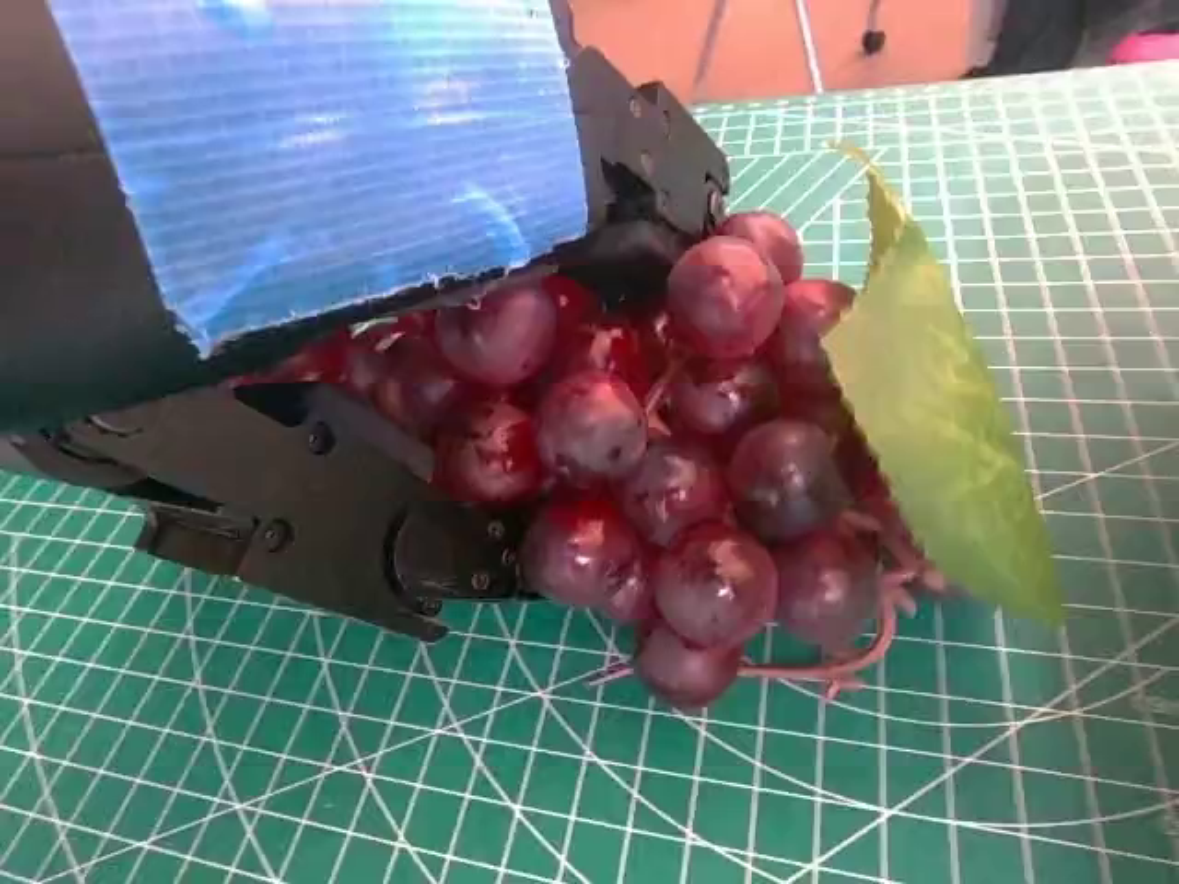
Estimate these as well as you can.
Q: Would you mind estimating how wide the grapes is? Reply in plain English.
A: Best guess: 1.5 cm.
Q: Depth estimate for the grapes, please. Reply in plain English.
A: Roughly 10.9 cm from the viewpoint.
